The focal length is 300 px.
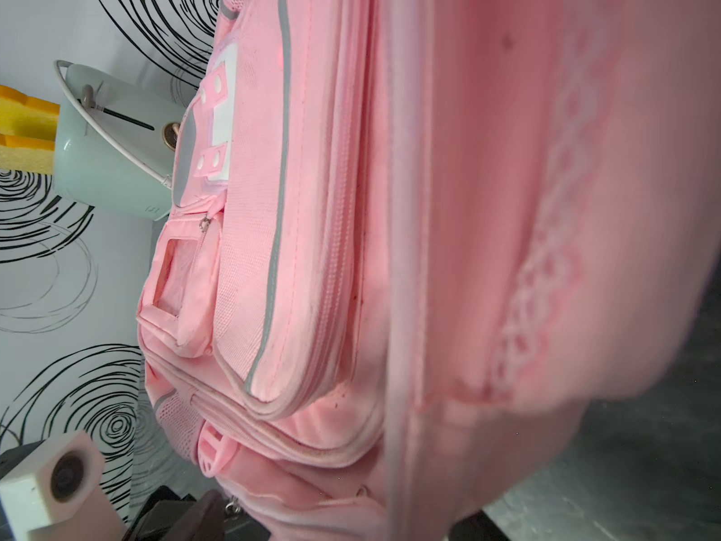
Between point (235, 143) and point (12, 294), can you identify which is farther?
point (12, 294)

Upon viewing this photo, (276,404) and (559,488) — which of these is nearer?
(276,404)

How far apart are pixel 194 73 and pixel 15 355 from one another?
493mm

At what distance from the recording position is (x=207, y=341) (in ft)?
0.522

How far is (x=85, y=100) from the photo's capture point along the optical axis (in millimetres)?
310

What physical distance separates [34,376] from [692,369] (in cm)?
70.3

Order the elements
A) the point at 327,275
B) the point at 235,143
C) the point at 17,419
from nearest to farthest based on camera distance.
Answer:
the point at 327,275 < the point at 235,143 < the point at 17,419

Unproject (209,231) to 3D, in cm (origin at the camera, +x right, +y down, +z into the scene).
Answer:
(-8.8, -2.1, 17.0)

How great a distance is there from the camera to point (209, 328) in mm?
159

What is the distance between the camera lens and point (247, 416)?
11.2 cm

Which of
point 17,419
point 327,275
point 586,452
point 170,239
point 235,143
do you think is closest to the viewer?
point 327,275

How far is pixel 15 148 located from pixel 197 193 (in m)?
0.328

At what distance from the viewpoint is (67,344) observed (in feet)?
1.517

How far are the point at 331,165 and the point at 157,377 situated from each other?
0.643 ft

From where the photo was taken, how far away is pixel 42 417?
0.430m

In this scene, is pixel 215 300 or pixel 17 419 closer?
pixel 215 300

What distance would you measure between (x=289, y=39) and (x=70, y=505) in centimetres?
23.4

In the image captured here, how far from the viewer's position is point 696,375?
0.321 ft

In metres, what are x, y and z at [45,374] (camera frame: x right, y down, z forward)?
(-0.497, 0.153, 0.440)

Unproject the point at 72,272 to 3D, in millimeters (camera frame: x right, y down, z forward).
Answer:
(-495, 3, 484)

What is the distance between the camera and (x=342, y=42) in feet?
0.256

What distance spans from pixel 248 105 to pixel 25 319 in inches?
22.82

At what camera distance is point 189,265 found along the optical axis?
0.629 feet
